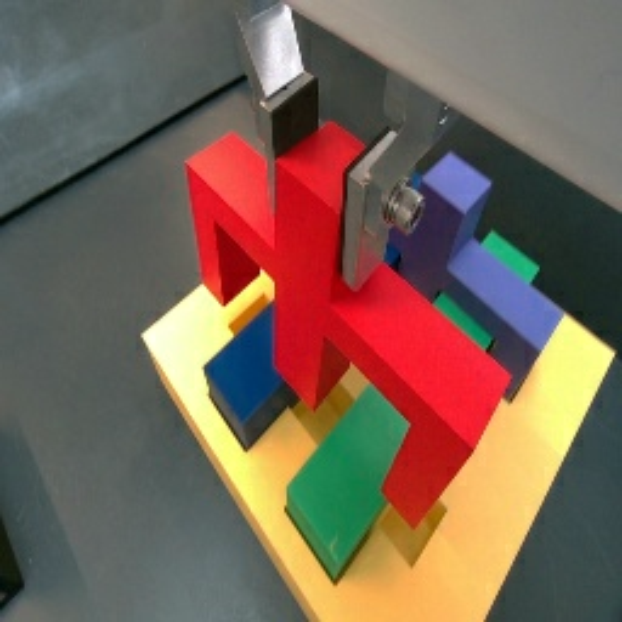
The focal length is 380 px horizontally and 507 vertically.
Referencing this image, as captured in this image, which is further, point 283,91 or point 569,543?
point 569,543

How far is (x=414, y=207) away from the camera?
4.37 inches

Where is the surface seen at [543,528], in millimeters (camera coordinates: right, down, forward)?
(163, 112, 257)

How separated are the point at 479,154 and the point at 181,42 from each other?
360 millimetres

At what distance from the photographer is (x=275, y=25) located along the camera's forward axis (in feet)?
0.391

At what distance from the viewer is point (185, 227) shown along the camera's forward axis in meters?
0.380

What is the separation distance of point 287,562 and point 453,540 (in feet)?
0.291

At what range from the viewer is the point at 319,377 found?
0.175 metres

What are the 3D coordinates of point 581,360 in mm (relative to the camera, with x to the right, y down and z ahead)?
(188, 26, 254)

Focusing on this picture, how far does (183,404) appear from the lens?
0.237 meters

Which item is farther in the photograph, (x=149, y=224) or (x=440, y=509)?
(x=149, y=224)

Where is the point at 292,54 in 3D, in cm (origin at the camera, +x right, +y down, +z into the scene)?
(-0.4, -6.4, 12.6)

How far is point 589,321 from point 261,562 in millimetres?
312

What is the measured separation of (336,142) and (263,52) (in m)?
0.035

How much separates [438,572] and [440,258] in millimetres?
133

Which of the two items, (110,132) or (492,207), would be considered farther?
(110,132)

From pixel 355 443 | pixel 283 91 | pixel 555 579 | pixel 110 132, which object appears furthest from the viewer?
pixel 110 132

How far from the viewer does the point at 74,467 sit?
271 mm

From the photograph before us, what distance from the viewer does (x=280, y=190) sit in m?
0.137

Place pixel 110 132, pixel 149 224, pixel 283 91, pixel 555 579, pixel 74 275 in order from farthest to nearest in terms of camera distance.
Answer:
1. pixel 110 132
2. pixel 149 224
3. pixel 74 275
4. pixel 555 579
5. pixel 283 91

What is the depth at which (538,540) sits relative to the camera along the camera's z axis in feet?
0.831

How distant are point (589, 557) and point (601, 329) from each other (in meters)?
0.150

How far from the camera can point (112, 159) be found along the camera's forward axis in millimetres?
428
